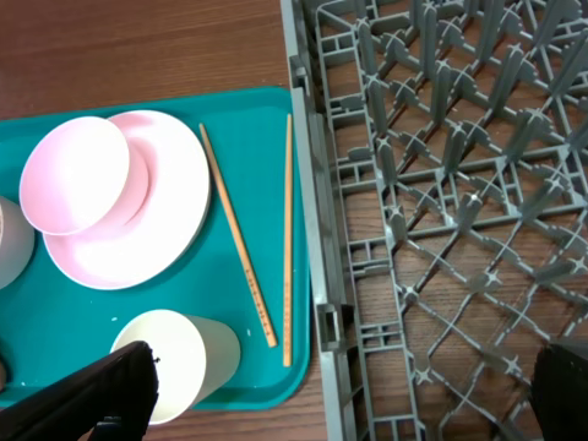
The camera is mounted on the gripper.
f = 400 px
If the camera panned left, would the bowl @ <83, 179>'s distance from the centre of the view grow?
No.
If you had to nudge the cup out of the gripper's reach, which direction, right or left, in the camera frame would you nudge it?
Left.
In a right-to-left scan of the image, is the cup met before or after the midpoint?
After.
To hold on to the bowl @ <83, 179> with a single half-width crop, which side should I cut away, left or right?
Right.
